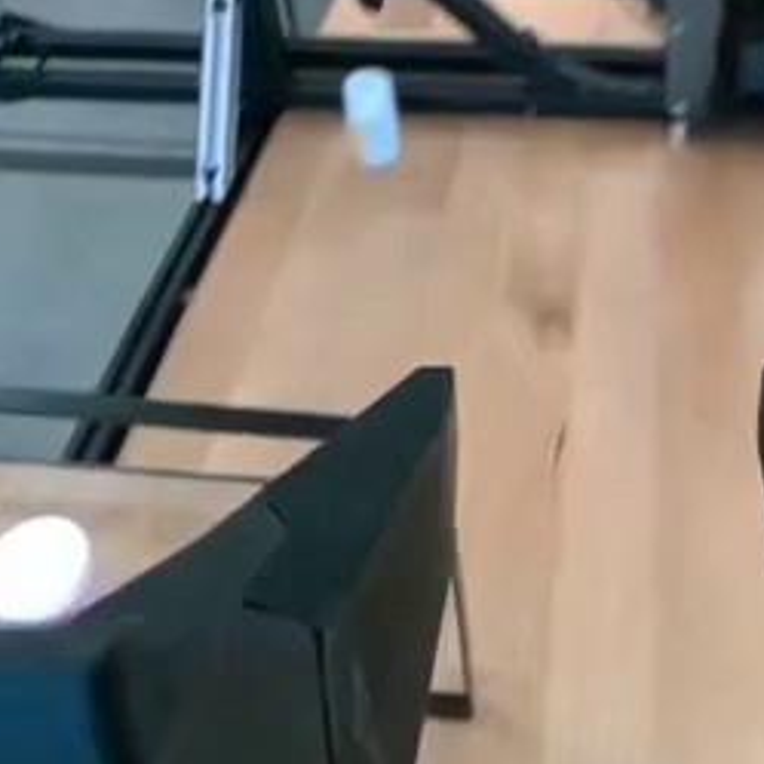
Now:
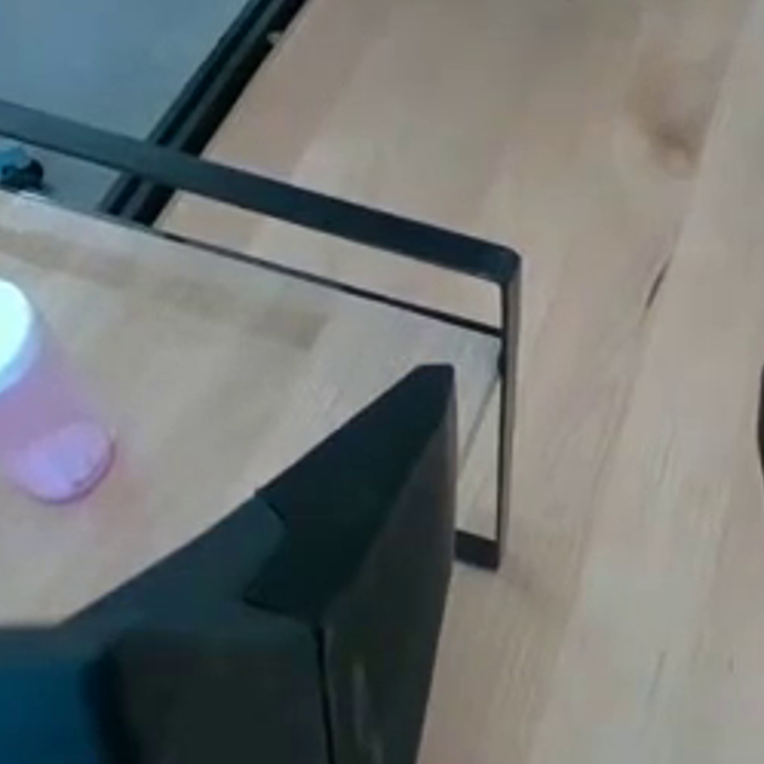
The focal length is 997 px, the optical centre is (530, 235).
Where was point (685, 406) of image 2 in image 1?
[605, 540]
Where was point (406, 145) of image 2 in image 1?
[322, 367]
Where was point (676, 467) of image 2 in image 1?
[608, 594]
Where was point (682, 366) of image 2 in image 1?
[596, 506]
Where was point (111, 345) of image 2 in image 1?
[126, 568]
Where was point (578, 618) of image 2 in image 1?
[551, 743]
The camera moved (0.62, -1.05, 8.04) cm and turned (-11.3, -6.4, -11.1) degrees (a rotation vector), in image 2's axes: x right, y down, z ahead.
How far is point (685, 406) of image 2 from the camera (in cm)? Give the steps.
Same point in image 1: (605, 540)
Lens distortion: small
Corrected for the turn = (605, 540) rotated by (11.3, 6.4, 11.1) degrees = (673, 357)
Parallax in y = 357 - 406 = -49 px
Pixels from centre = 357 - 235 = 122 px
Depth = (focal length * move down - pixels from centre * move ahead) / parallax = (997 * (-1.05) - 122 * 8.04) / (-49) = (-1046.85 - 980.88) / (-49) = -2027.73 / (-49) = 41.4 cm
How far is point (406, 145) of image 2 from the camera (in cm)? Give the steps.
Same point in image 1: (322, 367)
Lens distortion: small
Corrected for the turn = (322, 367) rotated by (11.3, 6.4, 11.1) degrees = (434, 139)
Parallax in x = 434 - 406 = 28 px
Pixels from centre = 434 - 530 = -96 px
Depth = (focal length * move right - pixels from centre * move ahead) / parallax = (997 * 0.62 - (-96) * 8.04) / 28 = (618.14 - (-771.84)) / 28 = 1389.98 / 28 = 49.6 cm
